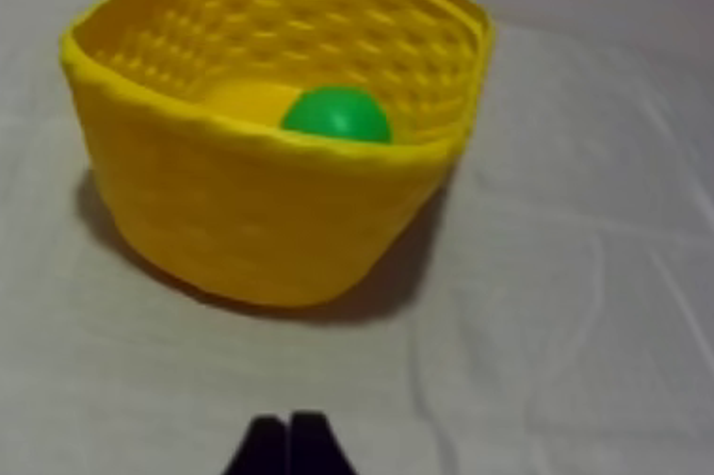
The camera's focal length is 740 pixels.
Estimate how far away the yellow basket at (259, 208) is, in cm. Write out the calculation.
Physical span ~ 16.1 cm
Edge pixels: (65, 67), (450, 163)
Apparent span = sqrt((450 - 65)**2 + (163 - 67)**2) = 397 px
Depth = focal length * physical span / apparent span = 740 * 16.1 / 397 = 30.0 cm
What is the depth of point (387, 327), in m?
0.354
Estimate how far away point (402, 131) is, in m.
0.441
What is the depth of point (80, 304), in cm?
32.9
